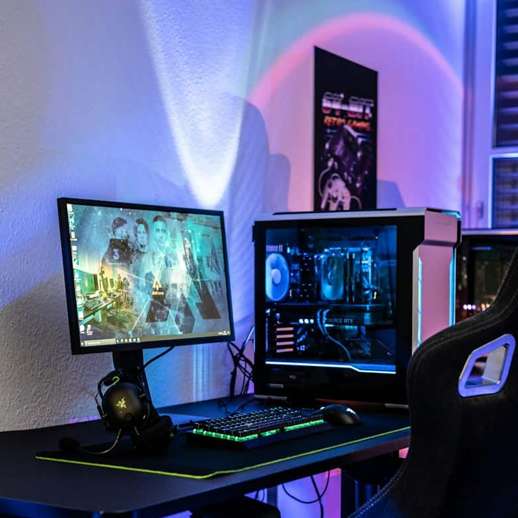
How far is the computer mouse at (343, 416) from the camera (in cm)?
212.9
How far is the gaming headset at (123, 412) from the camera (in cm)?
175.4
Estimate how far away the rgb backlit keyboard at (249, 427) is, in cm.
189.2
